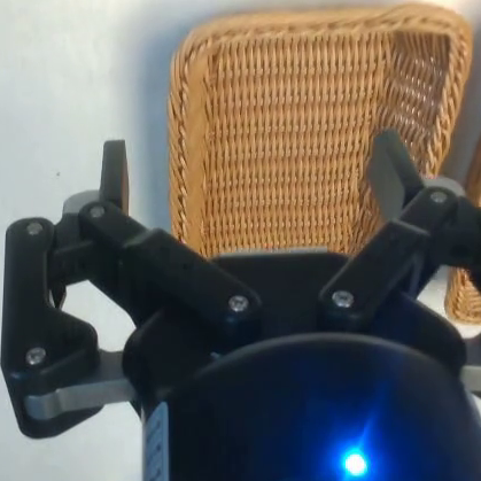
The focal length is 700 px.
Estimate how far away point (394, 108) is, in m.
0.52
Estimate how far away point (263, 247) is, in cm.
62.1
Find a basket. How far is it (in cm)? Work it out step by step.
Position in the image: (282, 97)
Edges: (169, 133), (453, 126)
Span in the image = sqrt((453 - 169)^2 + (133 - 126)^2) = 284 px
Physical span: about 19.8 cm
Depth = focal length * physical span / span in the image = 700 * 19.8 / 284 = 48.8 cm
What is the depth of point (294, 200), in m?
0.59
